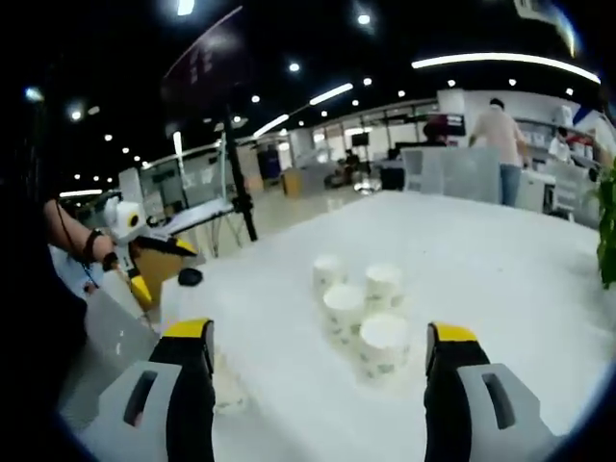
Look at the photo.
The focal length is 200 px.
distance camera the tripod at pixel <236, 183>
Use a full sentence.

The range from the camera to the tripod at pixel <236, 183> is 0.74 m.

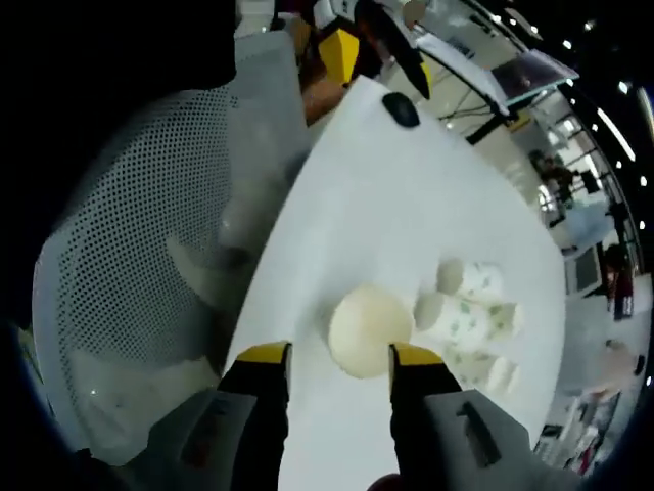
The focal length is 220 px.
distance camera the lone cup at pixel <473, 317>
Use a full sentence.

The range from the camera to the lone cup at pixel <473, 317> is 0.21 m.

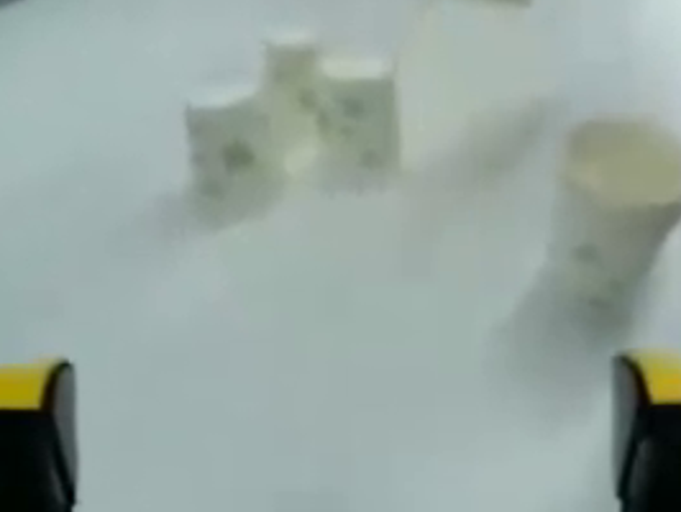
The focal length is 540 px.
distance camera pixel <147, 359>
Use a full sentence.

The range from the camera to pixel <147, 359> is 0.29 m.

